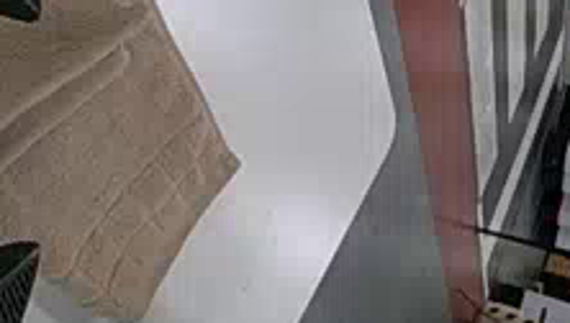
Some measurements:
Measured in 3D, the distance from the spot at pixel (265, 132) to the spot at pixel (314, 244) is 187 millimeters.
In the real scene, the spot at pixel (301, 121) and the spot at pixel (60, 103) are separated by 291 millimeters, point to point.
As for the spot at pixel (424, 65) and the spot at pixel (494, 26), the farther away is the spot at pixel (494, 26).
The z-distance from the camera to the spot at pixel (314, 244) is 630 millimeters.
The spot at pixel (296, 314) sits 631 millimeters from the camera.
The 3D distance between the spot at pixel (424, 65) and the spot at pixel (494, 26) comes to 1255 millimeters.
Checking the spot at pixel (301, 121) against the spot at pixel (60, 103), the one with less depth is the spot at pixel (60, 103).
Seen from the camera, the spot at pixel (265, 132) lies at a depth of 494 millimeters.
